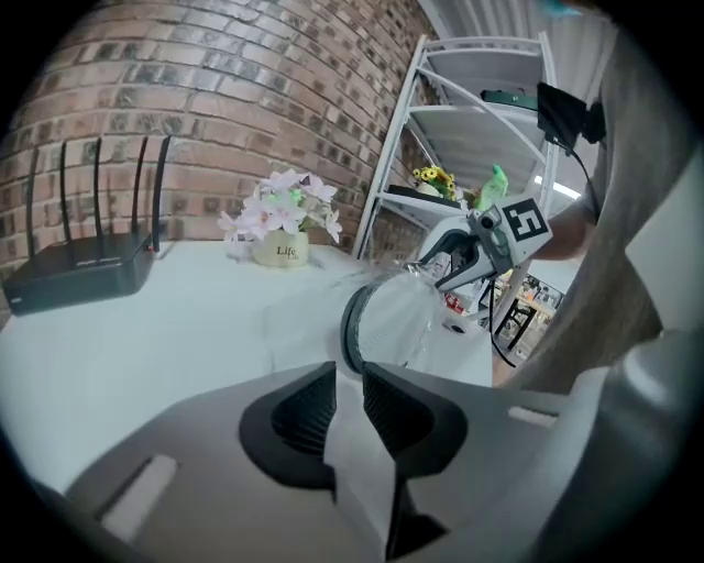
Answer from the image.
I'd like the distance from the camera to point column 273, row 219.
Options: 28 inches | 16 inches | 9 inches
9 inches
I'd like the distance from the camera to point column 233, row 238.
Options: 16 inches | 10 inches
10 inches
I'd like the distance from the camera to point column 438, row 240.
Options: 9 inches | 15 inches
9 inches
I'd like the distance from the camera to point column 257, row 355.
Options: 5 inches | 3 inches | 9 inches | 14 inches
5 inches
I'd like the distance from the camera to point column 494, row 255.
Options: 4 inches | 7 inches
7 inches
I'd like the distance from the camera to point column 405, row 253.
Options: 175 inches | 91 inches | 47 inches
47 inches
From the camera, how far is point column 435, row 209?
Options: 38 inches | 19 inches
19 inches
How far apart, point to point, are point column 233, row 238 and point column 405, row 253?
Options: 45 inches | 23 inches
45 inches
